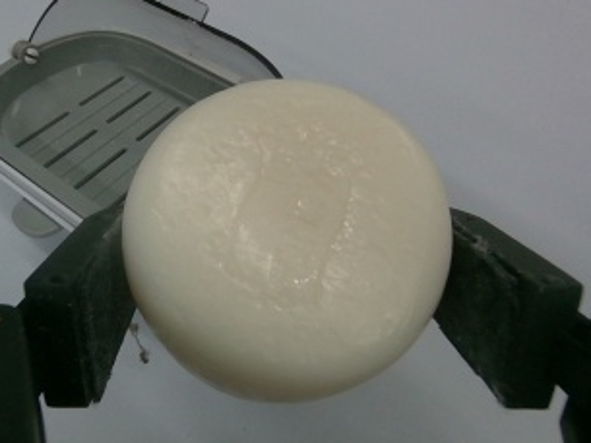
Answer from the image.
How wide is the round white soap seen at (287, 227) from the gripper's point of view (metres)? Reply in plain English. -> In reality, the round white soap seen at (287, 227) is 0.054 metres wide.
